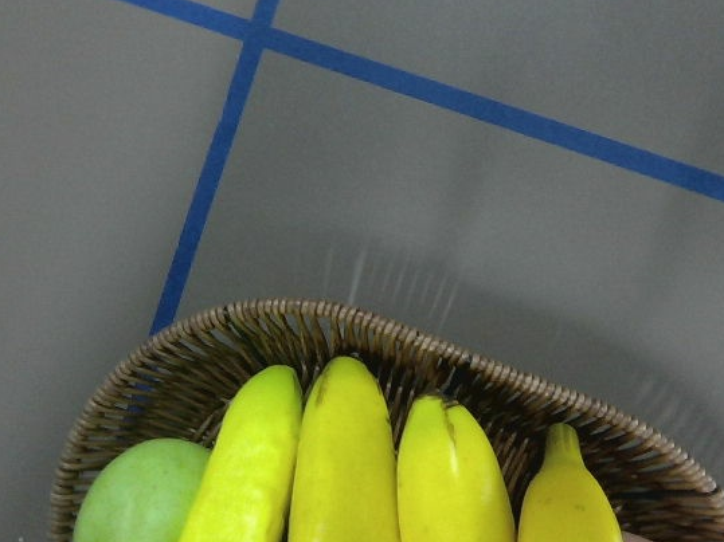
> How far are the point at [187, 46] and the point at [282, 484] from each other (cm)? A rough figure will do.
21
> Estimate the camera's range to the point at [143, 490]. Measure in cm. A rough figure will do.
25
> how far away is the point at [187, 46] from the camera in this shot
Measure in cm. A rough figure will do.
30
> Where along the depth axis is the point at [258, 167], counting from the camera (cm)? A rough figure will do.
30
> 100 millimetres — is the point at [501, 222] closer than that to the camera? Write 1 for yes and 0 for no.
0
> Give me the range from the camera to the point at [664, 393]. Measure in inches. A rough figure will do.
11
